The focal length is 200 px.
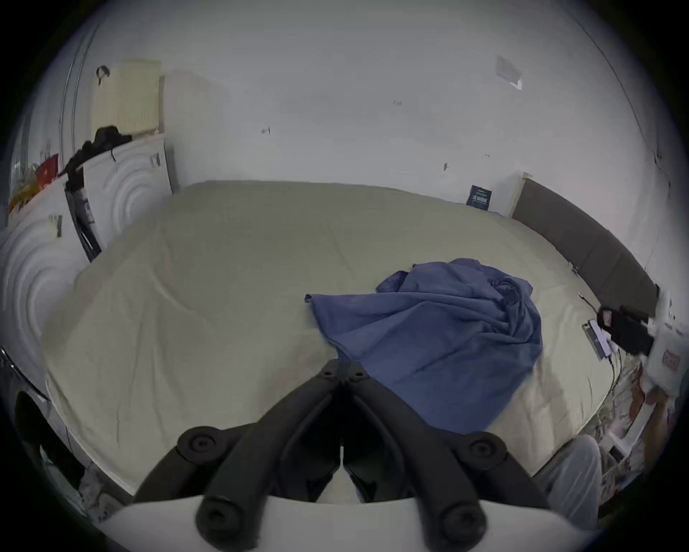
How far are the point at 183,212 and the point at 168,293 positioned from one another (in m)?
0.45

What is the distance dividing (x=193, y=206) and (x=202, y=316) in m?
0.58

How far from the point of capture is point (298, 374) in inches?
8.99

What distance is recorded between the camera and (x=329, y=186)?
2.911ft

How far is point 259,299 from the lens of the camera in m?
0.31

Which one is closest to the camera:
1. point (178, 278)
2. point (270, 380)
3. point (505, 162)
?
point (270, 380)

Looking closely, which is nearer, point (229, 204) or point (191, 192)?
point (229, 204)

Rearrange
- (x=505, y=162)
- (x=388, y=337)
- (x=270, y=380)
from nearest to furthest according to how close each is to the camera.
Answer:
1. (x=270, y=380)
2. (x=388, y=337)
3. (x=505, y=162)

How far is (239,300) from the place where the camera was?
30.3cm

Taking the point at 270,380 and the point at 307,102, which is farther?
the point at 307,102

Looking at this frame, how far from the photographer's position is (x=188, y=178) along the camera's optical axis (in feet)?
2.96

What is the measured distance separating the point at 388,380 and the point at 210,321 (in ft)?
0.88

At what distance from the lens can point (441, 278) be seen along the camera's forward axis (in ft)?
1.19

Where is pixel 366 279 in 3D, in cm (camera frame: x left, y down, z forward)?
(-3.9, 0.5, 38.0)

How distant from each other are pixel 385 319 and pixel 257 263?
0.27m

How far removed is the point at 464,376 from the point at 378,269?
0.832ft

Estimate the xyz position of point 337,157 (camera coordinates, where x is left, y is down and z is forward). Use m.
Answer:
(0.039, -0.607, 0.927)

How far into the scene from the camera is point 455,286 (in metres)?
0.35

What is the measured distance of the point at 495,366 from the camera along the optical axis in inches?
9.20

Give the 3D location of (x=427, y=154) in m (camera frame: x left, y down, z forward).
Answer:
(-0.441, -0.656, 0.906)

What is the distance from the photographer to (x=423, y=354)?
0.25 metres

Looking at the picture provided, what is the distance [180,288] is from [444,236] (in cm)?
69.8

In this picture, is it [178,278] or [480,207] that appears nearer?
[178,278]
